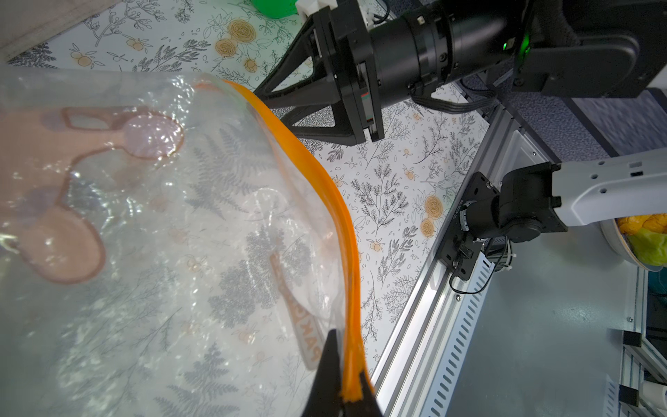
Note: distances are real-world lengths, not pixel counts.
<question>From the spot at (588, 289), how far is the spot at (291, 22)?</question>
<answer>79.5 cm</answer>
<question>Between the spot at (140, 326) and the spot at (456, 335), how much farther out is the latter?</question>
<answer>12.8 cm</answer>
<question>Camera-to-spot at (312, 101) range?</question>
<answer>18.1 cm</answer>
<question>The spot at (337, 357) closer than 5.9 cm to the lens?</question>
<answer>No</answer>
